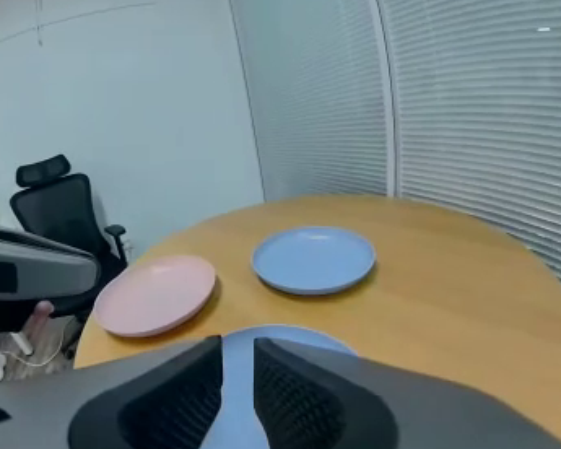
Question: What's the camera depth reading for pixel (326,62)?
Answer: 104.0 cm.

Question: Looking at this photo, what's the depth of pixel (210,298)?
Answer: 46.4 cm.

Question: Estimate how far pixel (21,134) lies from pixel (189,17) in the physical scene.
Answer: 160.0 cm.

Question: What's the spatial distance between pixel (210,298) and pixel (108,205)?
Answer: 165.2 cm.

Question: what depth is pixel (384,207) at
Answer: 81.5 cm.

Question: What distance separates pixel (189,17) from the camera?
Answer: 147.8 cm.

Question: Where along the depth axis is pixel (108,205), counting from the camera?
Answer: 158.8 cm.

